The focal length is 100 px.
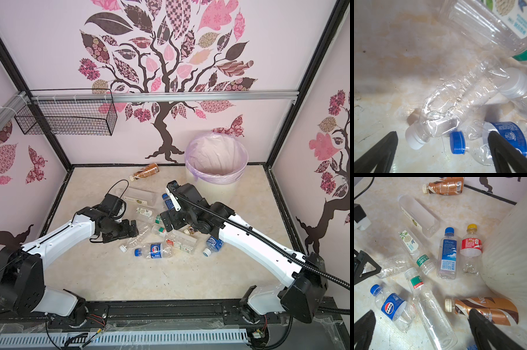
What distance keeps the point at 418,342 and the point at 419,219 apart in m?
0.358

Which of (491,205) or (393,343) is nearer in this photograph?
(393,343)

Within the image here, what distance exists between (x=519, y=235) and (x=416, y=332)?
0.318 metres

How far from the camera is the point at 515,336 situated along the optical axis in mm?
309

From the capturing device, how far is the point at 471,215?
0.406m

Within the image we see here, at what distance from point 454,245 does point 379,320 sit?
314 millimetres

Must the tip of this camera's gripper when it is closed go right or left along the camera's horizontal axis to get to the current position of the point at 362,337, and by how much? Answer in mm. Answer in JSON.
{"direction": "left", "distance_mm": 42}

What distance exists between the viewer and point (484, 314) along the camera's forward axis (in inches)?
10.37

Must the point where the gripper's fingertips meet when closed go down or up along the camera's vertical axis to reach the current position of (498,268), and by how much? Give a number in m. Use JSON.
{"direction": "up", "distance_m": 0.036}

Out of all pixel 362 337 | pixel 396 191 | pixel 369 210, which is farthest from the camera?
pixel 396 191

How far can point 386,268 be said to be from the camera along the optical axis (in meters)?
0.318

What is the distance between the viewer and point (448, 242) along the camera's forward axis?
0.304 m

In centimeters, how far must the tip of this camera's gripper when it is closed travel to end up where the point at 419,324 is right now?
23.3

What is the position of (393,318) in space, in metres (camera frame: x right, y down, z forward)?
(-0.119, 0.132, 0.234)

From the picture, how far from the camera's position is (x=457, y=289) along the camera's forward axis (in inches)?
12.78

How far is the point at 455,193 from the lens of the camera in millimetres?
404

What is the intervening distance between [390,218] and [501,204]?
0.454 metres

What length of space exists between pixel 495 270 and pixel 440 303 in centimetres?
17.1

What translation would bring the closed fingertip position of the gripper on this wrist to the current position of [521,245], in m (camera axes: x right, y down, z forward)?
(0.145, -0.074, 0.089)

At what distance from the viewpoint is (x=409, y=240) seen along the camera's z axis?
0.950 ft

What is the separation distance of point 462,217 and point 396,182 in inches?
14.08

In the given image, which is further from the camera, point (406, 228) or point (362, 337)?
point (406, 228)

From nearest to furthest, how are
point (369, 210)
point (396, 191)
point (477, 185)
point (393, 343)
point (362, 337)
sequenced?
point (362, 337)
point (393, 343)
point (369, 210)
point (396, 191)
point (477, 185)

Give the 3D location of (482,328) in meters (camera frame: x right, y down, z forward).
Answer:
(0.031, 0.046, 0.084)

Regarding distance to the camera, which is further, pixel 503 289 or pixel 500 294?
pixel 500 294

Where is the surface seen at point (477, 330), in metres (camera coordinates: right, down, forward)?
(0.029, 0.053, 0.092)

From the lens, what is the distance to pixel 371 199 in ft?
1.277
